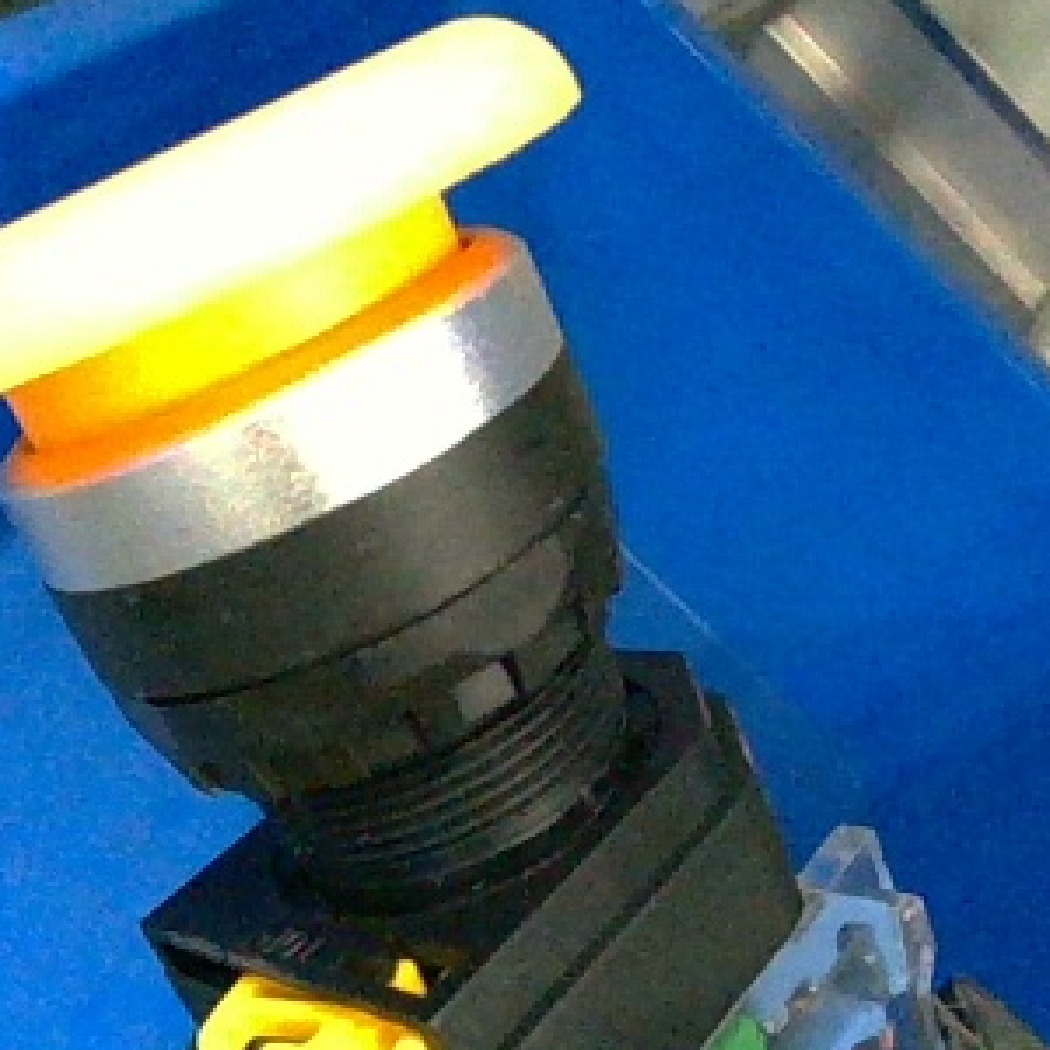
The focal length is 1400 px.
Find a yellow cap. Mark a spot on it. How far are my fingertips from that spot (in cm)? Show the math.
Where the fingertips would meet: pixel (598, 1036), depth ≈ 10.0 cm
Yellow cap: pixel (243, 243), depth ≈ 6.5 cm
Ahead = object depth − fingertip depth = 6.5 − 10.0 = -3.5 cm
Right of the fingertips ≈ -1.9 cm
Down from the fingertips ≈ -4.5 cm
Straight-line distance = √(ahead² + right² + down²) = √((-3.5)² + (-1.9)² + (-4.5)²) = 6.0 cm
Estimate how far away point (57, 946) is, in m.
0.37
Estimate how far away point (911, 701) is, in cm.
53.3
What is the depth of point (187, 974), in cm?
8.9
